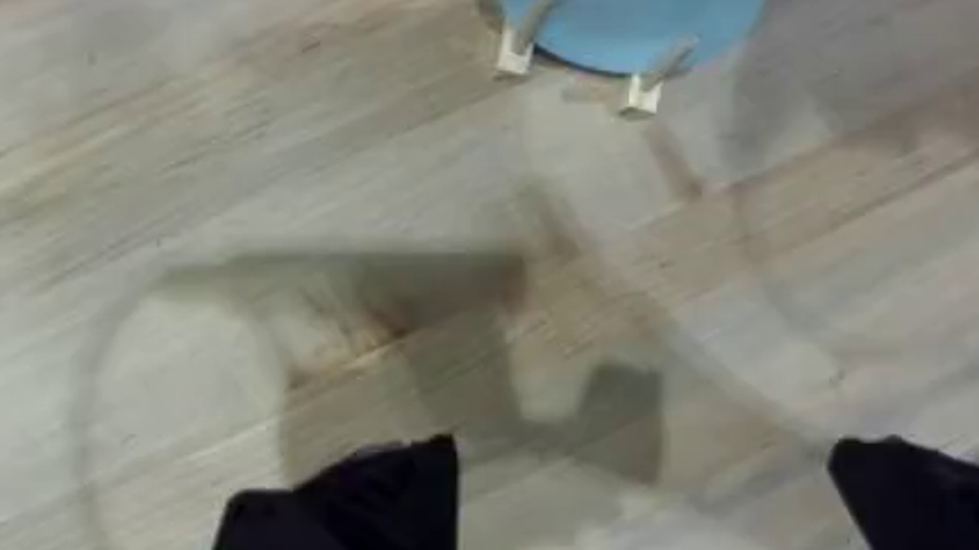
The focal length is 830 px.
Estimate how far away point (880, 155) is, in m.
0.45
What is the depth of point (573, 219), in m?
0.43
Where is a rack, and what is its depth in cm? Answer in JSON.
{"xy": [516, 55], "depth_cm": 40.1}
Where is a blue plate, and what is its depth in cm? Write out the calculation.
Pixel: (625, 14)
Opposite edges: (538, 37), (758, 16)
Apparent span = sqrt((758 - 538)**2 + (37 - 16)**2) = 221 px
Actual span ~ 10.0 cm
Distance from the camera = focal length * actual span / apparent span = 830 * 10.0 / 221 = 37.6 cm
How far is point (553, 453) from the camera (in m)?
0.43
